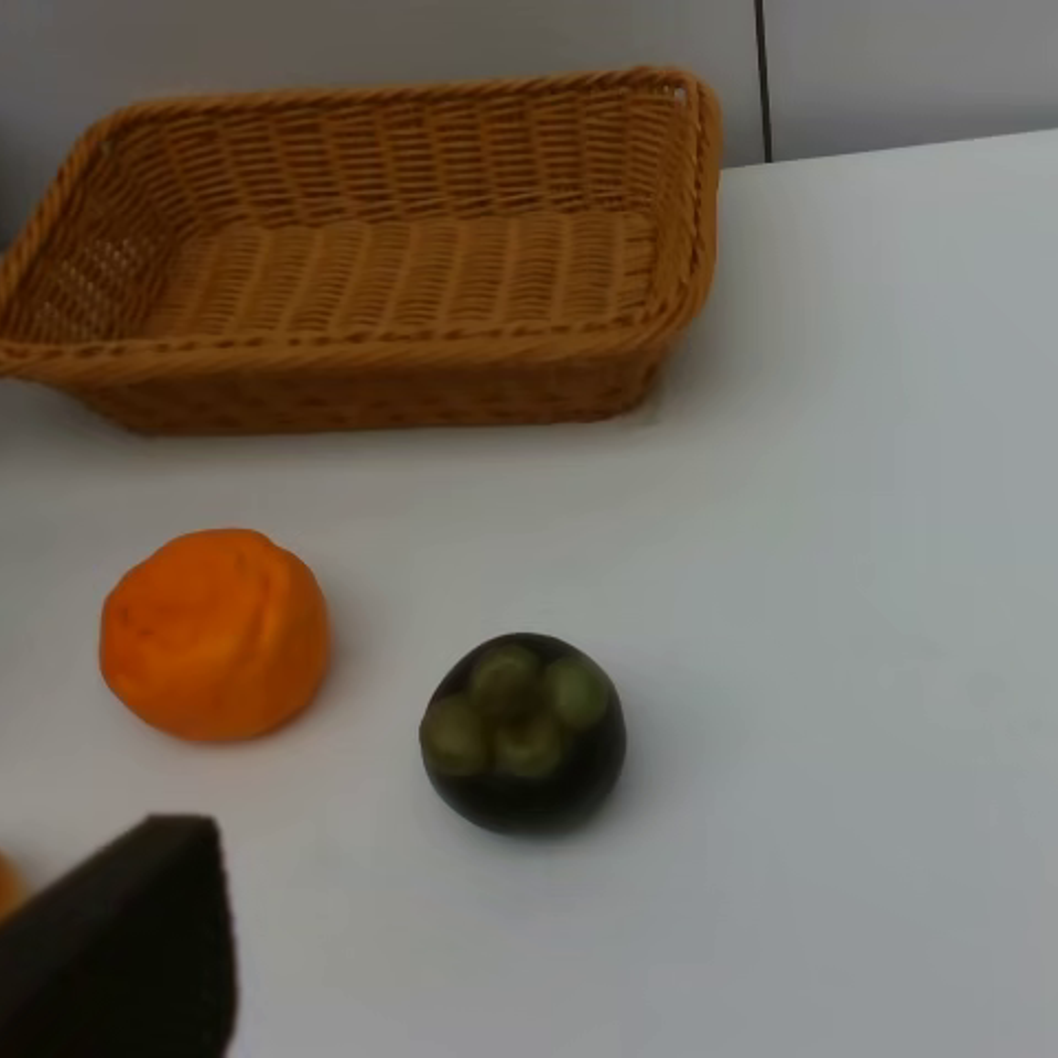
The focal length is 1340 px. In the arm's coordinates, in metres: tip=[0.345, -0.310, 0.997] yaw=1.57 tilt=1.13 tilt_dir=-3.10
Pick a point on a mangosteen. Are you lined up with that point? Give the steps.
Mangosteen: pixel (525, 735)
Going straight down, the gripper lands: below the image
Offset right in the image ≈ -0.062 m
Offset up in the image ≈ 0.156 m
Image right, in the arm's axes = (cos(yaw), sin(yaw)) = (cos(1.57), sin(1.57)) = (0.001, 1.000)
Image up, in the arm's axes = (-sin(yaw), cos(yaw)) = (-1.000, 0.001)
Move = offset right × image right + offset up × image up = -0.062 × (0.001, 1.000) + 0.156 × (-1.000, 0.001) = (-0.156, -0.062) m
Goal = tip + move = (0.345, -0.310) + (-0.156, -0.062) = (0.189, -0.372) m
Length of the move = √((-0.156)² + (-0.062)²) = 0.168 m
Lined up (within 0.02 m)? 0.168 ≥ 0.02, so no
